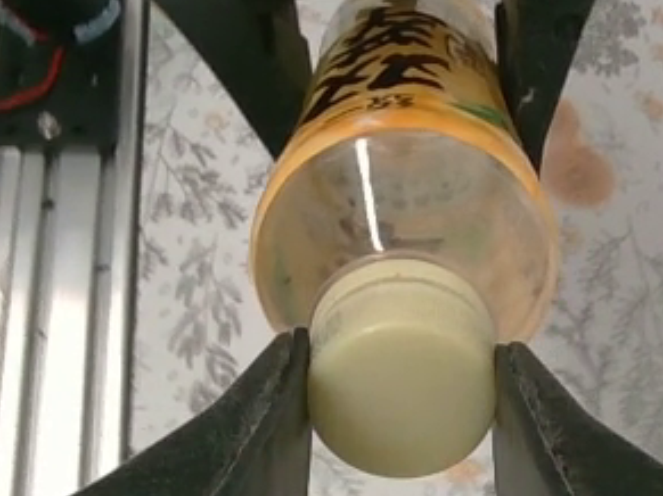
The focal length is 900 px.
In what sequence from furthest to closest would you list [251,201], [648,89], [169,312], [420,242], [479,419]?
[648,89] → [251,201] → [169,312] → [420,242] → [479,419]

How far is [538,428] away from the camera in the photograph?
0.101m

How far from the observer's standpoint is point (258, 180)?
1.694ft

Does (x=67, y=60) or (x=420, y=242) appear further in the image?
(x=67, y=60)

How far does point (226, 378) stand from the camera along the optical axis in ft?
1.528

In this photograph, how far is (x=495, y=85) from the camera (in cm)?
22.1

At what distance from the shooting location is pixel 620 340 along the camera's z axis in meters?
0.487

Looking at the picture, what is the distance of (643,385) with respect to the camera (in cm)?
47.7

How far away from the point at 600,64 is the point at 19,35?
0.356 m

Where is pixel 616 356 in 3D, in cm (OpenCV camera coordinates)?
(15.7, 6.0, 48.3)

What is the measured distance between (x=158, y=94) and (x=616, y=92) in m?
0.284

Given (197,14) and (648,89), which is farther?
(648,89)

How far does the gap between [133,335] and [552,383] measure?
380 mm

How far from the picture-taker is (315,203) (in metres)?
0.167

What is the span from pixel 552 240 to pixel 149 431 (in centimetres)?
32.3

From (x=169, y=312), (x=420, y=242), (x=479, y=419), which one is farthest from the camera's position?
(x=169, y=312)

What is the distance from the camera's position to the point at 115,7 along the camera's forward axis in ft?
1.706

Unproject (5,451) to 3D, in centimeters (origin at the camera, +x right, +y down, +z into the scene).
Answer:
(-15.5, 9.7, 44.4)

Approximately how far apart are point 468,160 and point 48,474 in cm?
34.2

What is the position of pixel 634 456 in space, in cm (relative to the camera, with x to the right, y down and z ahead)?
(3.2, 2.2, 9.2)

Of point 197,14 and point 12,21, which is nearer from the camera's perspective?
point 197,14

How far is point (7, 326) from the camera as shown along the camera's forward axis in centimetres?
47.0

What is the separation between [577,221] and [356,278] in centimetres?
39.6
